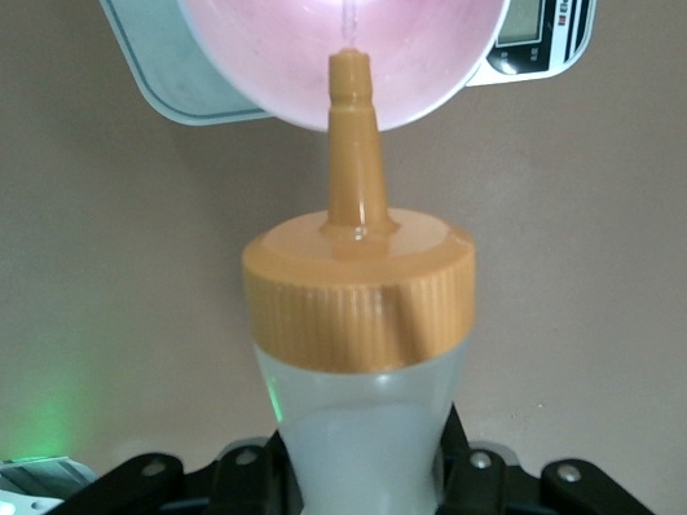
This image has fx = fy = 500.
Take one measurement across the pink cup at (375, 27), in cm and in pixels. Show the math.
Actual size ≈ 7.4 cm
Edges: (190, 27), (498, 27)
Size in pixels = 498 − 190 = 308 px
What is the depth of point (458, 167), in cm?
29.7
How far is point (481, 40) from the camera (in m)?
0.130
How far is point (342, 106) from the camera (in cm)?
10.4
